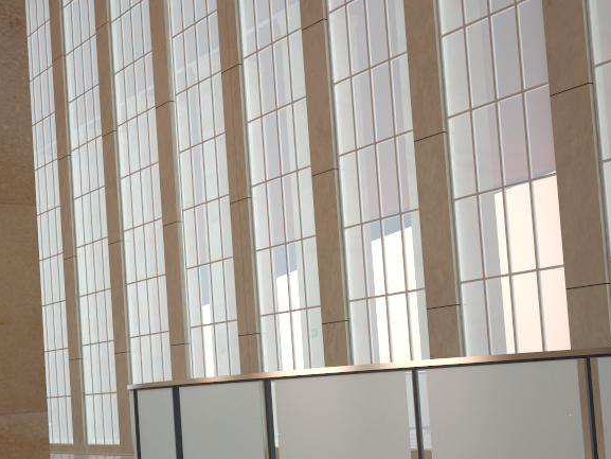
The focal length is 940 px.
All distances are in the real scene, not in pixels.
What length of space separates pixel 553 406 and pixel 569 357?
0.65 m

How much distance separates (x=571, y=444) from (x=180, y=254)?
16.5 metres

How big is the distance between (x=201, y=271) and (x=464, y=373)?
48.2 ft

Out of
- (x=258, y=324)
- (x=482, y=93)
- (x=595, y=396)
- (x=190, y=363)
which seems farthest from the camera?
(x=190, y=363)

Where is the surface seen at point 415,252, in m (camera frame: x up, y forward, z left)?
(-0.51, 20.00, -2.31)

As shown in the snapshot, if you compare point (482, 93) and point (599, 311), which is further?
point (482, 93)

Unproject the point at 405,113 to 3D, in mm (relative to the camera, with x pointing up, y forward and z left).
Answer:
(2415, 20486, -2096)

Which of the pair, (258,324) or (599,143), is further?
(258,324)

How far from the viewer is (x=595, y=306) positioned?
16.5m

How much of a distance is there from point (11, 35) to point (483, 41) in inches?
454

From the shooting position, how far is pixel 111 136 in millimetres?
29968

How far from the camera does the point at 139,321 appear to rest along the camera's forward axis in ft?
93.4

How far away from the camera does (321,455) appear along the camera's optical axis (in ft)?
42.6

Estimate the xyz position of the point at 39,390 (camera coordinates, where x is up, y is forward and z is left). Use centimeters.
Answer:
(-158, 904, 263)

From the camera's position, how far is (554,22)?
17.6 metres

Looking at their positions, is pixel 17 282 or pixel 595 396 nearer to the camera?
pixel 17 282

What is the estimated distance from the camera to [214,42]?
1027 inches

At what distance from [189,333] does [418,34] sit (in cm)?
1090

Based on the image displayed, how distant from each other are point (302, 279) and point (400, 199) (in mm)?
3639

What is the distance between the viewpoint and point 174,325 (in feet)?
87.7

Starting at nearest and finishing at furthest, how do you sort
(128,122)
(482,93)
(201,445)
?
(201,445)
(482,93)
(128,122)

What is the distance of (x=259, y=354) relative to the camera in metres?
23.7

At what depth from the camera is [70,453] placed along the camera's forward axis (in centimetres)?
2639
